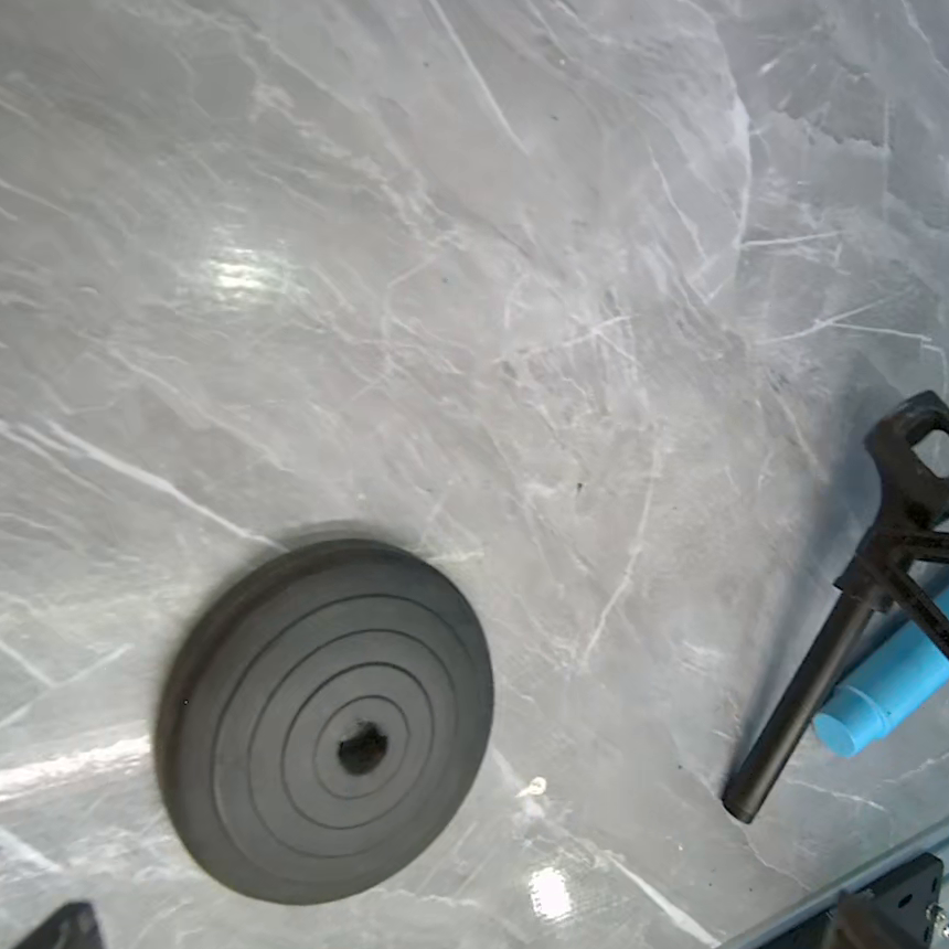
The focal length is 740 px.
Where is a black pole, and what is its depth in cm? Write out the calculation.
Position in the image: (820, 672)
Endpoints: (732, 814), (869, 591)
Span in pixels = √((869 - 732)² + (814 - 591)²) = 262 px
Actual span ≈ 12.2 cm
Distance = focal length · actual span / span in pixels = 740 · 12.2 / 262 = 34.5 cm
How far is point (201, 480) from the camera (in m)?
0.214
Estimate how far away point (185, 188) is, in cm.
19.8
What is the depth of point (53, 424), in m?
0.192
